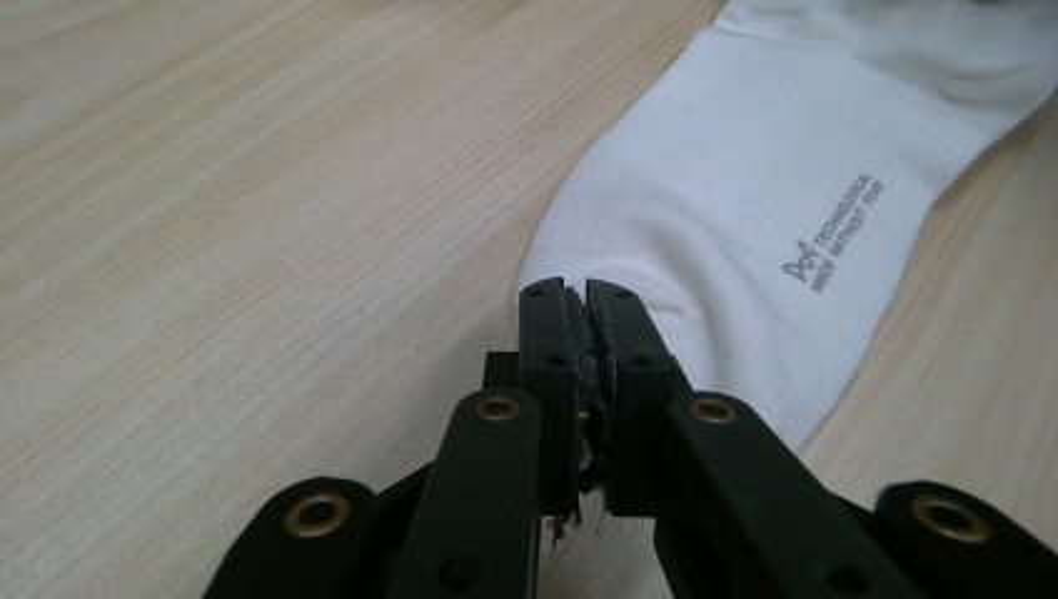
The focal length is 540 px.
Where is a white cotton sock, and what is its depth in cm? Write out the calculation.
Pixel: (744, 205)
Opposite edges: (675, 63), (916, 231)
Size in the image = sqrt((916 - 675)^2 + (231 - 63)^2) = 294 px
Physical size ≈ 8.1 cm
Depth = focal length * physical size / size in the image = 540 * 8.1 / 294 = 14.9 cm
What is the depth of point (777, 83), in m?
0.159
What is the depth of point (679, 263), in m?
0.115
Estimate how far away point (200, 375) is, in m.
0.104
